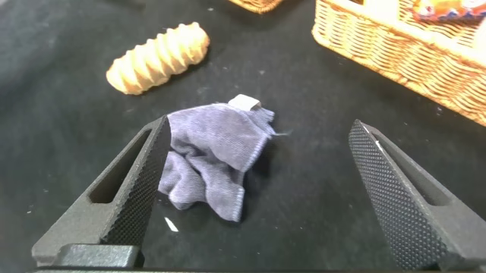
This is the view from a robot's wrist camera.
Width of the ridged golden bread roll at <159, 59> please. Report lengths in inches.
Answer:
Around 2.5 inches across.
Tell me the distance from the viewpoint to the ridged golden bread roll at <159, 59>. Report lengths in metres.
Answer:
About 0.322 metres.
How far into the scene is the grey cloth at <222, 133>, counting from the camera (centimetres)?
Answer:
Around 22.9 centimetres.
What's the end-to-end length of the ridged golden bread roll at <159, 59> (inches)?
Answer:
Maybe 5.7 inches.
